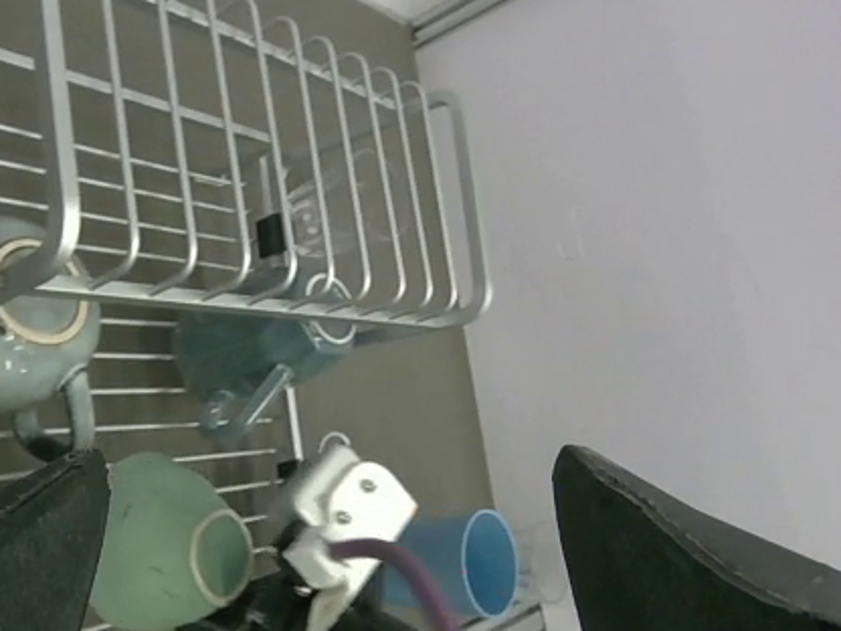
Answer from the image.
Prompt: From the wrist camera view, how far is the mug at pixel [176, 557] from the fingertips?
A. 10 inches B. 6 inches
Response: A

